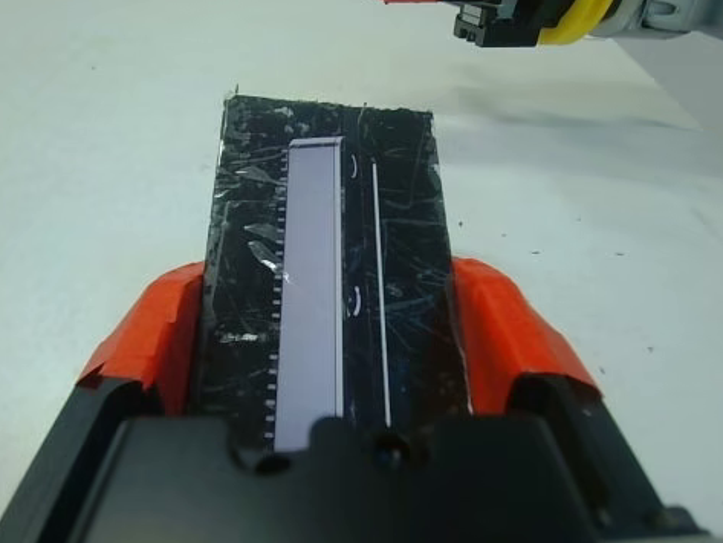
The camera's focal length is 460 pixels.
### how about the spot at pixel <405, 94>, is it farther than 6 in from the camera
(yes/no)
Yes

### What's the depth to the spot at pixel <496, 40>?
9.3 in

### Can you tell if the spot at pixel <410, 81> is closer to the camera than the spot at pixel <95, 77>? (yes/no)
No

### What is the distance between the camera and the spot at pixel <135, 210>?
7.2 in

### The spot at pixel <434, 60>: less than 20 in from camera? (yes/no)
Yes

### Tell me the distance between the camera and the spot at pixel <532, 61>.
14.3 in

